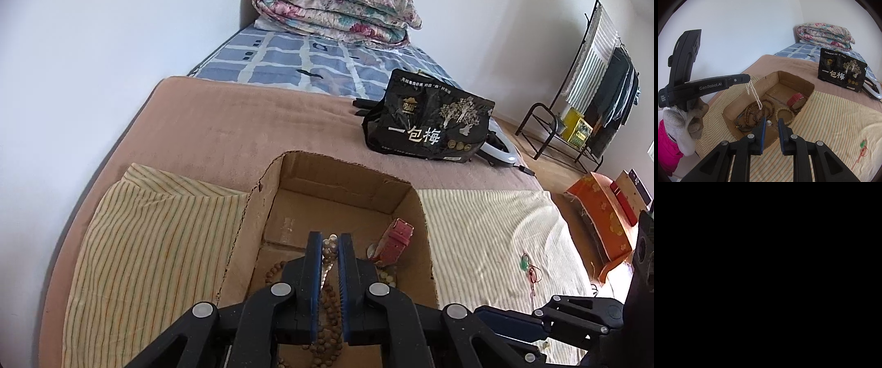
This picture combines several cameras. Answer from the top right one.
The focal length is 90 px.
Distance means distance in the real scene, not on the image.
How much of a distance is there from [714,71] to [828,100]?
1.781 feet

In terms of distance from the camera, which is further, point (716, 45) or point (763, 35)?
point (763, 35)

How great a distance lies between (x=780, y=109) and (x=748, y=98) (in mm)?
115

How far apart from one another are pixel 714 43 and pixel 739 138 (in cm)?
45.2

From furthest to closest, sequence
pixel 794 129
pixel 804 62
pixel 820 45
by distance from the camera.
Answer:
1. pixel 820 45
2. pixel 804 62
3. pixel 794 129

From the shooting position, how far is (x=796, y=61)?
0.496 metres

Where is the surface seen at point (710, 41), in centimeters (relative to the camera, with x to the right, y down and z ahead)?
(-30.4, -27.8, 28.5)

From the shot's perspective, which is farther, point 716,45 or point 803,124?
point 716,45

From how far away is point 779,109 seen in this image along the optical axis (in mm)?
270

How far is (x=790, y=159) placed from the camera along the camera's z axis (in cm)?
16.7

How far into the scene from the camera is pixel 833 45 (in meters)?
0.678

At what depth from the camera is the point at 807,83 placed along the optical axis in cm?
25.8

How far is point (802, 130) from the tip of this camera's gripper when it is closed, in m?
0.133

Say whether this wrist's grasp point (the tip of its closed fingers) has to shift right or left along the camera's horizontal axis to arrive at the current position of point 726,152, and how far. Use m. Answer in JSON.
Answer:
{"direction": "left", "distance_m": 0.037}

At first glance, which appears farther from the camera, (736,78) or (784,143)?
(736,78)

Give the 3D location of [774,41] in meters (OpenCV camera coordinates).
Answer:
(0.038, -0.504, 0.660)

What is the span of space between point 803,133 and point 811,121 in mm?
45

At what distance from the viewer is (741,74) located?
0.528 ft

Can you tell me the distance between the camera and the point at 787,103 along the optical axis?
234 mm

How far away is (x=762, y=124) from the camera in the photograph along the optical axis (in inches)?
3.97

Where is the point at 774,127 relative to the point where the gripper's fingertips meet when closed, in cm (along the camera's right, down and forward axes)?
(1.1, 4.9, 10.5)

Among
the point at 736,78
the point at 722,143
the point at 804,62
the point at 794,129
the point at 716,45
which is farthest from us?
the point at 804,62

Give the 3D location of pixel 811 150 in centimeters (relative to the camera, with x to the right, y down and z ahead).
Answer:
(3.8, 4.9, 6.1)

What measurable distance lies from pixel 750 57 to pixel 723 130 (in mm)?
481

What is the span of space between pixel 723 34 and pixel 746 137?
1.667 feet

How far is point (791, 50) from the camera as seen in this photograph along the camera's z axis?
735mm

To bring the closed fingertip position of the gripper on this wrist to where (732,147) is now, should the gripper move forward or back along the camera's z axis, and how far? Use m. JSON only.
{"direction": "back", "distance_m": 0.065}
